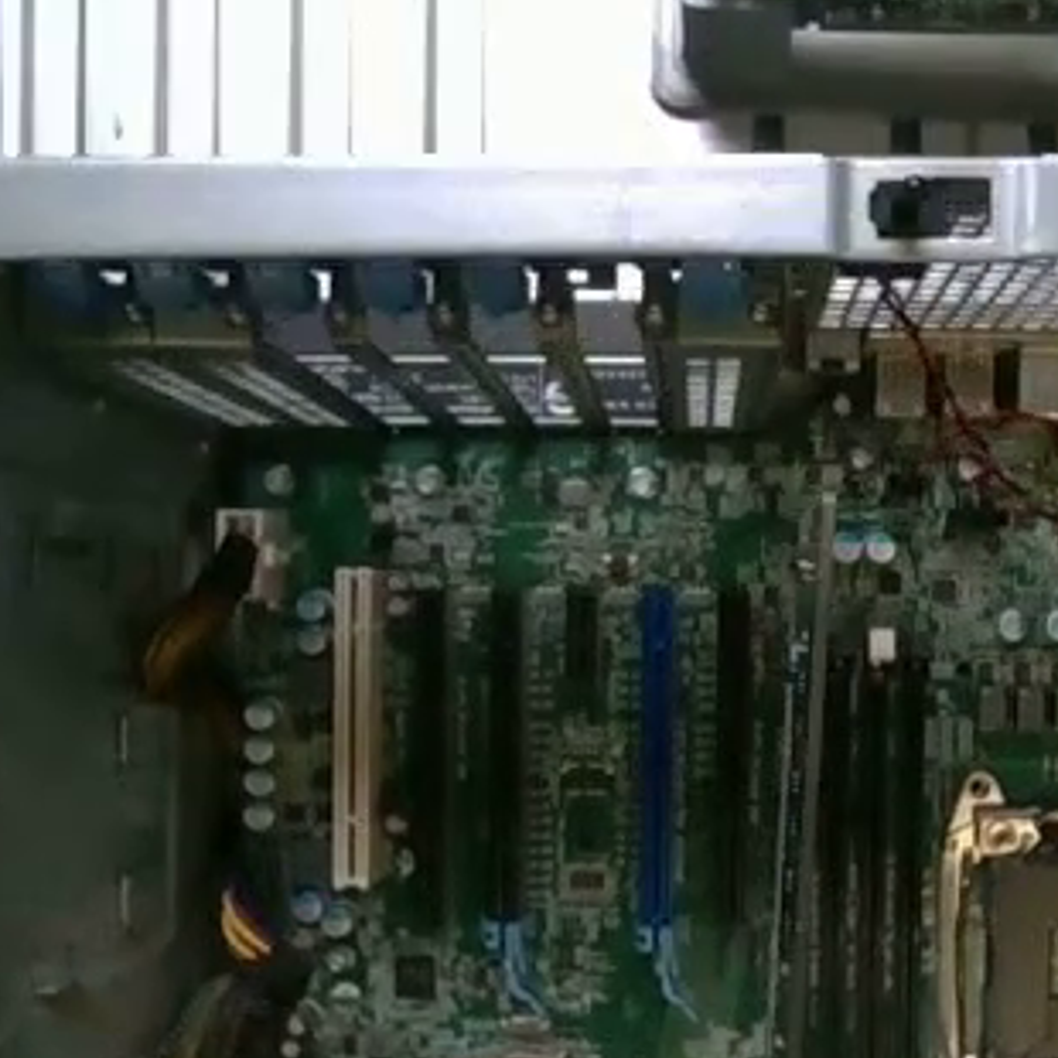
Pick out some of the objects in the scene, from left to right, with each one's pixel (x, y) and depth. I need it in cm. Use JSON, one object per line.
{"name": "blue plastic clip", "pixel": [383, 284], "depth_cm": 25.1}
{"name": "black memory slot", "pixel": [431, 742], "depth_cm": 36.9}
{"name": "blue plastic clip", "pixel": [496, 288], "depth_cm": 25.2}
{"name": "black memory slot", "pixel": [503, 786], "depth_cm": 36.9}
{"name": "black memory slot", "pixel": [581, 691], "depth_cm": 37.3}
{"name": "blue expansion slot", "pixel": [656, 609], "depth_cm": 36.7}
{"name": "black memory slot", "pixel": [735, 609], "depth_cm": 36.4}

